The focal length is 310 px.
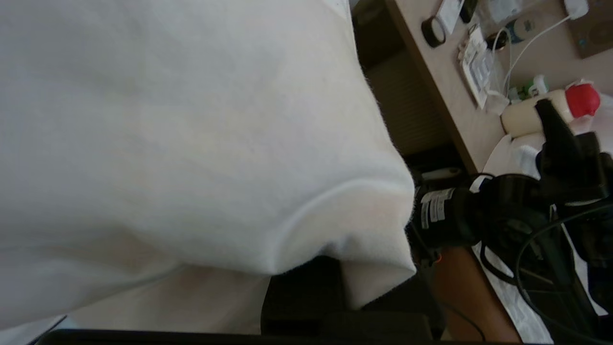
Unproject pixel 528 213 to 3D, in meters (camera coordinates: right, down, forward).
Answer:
(0.238, 0.040, 0.336)

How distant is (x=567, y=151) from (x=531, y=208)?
6.8 cm

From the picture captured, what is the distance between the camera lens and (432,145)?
30.06 inches

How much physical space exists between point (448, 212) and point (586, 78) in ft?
2.172

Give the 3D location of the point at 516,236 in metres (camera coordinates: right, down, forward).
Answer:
(0.235, 0.067, 0.351)

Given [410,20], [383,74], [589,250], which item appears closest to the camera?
[589,250]

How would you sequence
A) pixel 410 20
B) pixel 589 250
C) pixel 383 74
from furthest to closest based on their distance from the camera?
pixel 383 74, pixel 410 20, pixel 589 250

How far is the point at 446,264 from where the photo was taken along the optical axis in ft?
2.007

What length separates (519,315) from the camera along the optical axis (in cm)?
61.1

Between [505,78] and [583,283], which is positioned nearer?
[583,283]

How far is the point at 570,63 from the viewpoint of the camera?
0.748 meters

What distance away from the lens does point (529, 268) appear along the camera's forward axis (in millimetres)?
365

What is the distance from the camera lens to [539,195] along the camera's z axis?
33.1 cm

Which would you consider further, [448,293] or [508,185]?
[448,293]

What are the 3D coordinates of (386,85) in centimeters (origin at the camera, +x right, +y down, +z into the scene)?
(18.6, -22.0, 74.6)

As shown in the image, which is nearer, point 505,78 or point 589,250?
point 589,250

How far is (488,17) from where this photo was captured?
0.741 meters

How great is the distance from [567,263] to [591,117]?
0.459 m

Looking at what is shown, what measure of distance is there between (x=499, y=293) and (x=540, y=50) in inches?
23.58

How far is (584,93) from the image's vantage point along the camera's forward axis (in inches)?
24.63

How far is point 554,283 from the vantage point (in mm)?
359

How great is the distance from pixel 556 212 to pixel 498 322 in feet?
1.247

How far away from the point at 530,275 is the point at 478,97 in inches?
15.39
